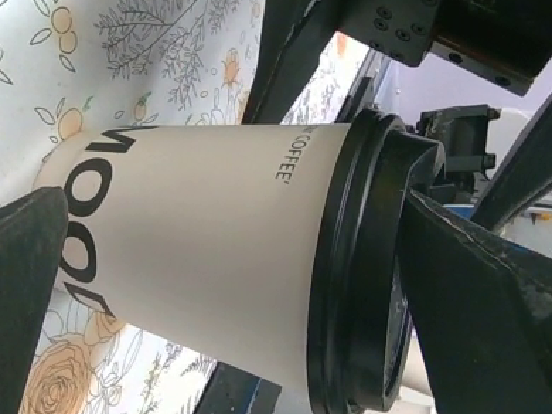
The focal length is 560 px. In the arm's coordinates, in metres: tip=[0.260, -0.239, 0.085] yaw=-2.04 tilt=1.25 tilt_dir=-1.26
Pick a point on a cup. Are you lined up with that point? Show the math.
Cup: at (235, 241)
Going straight down, the gripper lands at: (116, 186)
Gap right in the picture ~ 0.004 m
Gap up in the picture ~ -0.012 m
Picture right, in the arm's axes = (cos(yaw), sin(yaw)) = (cos(-2.04), sin(-2.04)) = (-0.452, -0.892)
Picture up, in the arm's axes = (-sin(yaw), cos(yaw)) = (0.892, -0.452)
Move = gap right * picture right + gap up * picture up = 0.004 * (-0.452, -0.892) + (-0.012) * (0.892, -0.452) = (-0.013, 0.002) m
Goal = tip + move = (0.260, -0.239) + (-0.013, 0.002) = (0.247, -0.237) m
Length of the move = sqrt((-0.013)**2 + 0.002**2) = 0.013 m
Lined up (within 0.02 m)? 0.013 < 0.02, so yes
